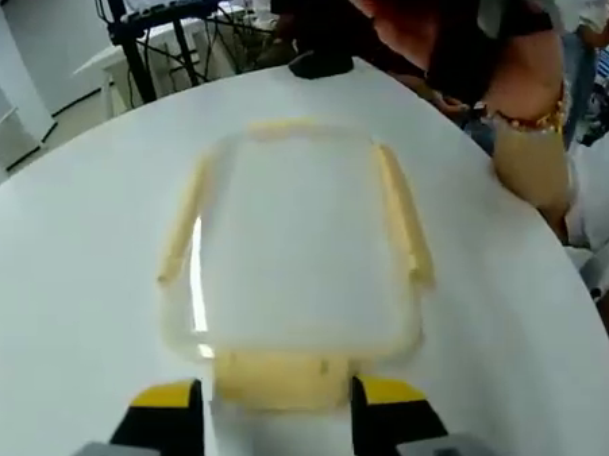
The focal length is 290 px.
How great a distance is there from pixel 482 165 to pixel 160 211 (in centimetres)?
27.3

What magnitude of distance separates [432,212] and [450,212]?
14mm

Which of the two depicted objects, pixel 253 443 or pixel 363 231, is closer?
pixel 253 443

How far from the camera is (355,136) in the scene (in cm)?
24.1

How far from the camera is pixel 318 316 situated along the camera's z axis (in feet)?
0.462

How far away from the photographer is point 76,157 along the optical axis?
0.293 metres

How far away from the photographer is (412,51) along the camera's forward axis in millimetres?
114

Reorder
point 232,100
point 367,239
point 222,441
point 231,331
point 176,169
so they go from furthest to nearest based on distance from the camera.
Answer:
1. point 232,100
2. point 176,169
3. point 367,239
4. point 231,331
5. point 222,441

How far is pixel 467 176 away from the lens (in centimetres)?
20.4

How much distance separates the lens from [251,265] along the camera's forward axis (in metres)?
0.163

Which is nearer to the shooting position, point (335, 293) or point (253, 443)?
point (253, 443)

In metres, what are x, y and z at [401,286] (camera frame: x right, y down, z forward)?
(0.054, 0.031, 0.148)

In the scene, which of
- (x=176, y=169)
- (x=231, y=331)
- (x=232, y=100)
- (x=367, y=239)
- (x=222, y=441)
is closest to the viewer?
(x=222, y=441)

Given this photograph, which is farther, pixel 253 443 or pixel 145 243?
pixel 145 243

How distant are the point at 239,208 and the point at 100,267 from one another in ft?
0.376

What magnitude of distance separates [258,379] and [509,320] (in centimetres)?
14.3

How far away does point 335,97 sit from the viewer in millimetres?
296

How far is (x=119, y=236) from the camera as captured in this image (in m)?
0.186

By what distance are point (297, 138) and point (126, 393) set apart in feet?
0.765

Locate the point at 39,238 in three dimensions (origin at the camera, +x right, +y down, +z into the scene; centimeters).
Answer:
(-26.9, 0.4, 19.8)

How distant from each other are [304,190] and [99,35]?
173.80 inches

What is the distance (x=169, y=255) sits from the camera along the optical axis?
17.1 cm

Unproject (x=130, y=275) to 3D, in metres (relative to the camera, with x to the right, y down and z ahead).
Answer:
(-0.116, 0.031, 0.163)
